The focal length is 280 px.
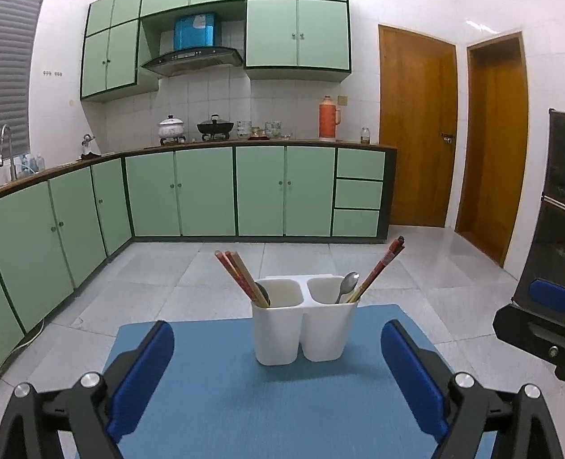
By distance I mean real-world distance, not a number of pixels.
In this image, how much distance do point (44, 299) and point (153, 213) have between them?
119.8 cm

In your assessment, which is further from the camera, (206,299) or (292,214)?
(292,214)

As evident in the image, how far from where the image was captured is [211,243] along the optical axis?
2146mm

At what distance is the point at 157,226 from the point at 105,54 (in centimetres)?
168.3

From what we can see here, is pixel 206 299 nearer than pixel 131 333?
No

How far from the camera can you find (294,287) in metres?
0.40

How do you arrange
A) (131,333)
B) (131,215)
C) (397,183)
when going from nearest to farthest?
(131,333) < (131,215) < (397,183)

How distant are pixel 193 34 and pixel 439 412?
2573 millimetres

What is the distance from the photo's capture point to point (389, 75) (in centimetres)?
219.3

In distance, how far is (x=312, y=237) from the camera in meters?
2.17

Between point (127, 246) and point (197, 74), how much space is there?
1.69 m

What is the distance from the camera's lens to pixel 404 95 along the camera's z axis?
2.26 meters

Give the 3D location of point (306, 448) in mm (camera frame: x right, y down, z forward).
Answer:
(30, 263, 252)

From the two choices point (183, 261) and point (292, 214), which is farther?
point (292, 214)

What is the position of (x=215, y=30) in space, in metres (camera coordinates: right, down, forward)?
(-0.564, -1.735, 1.867)

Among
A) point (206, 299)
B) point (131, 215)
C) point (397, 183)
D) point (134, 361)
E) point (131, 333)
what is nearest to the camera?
point (134, 361)

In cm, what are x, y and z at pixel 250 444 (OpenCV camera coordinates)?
(-3.8, 26.0, 25.6)

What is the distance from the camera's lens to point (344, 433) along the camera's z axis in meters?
0.27

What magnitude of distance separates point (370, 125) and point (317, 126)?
50.7 centimetres

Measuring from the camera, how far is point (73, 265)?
51.95 inches

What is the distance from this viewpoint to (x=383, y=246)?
2.12m

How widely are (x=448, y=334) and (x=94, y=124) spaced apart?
10.699ft

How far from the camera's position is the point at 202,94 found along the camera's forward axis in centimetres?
227.2
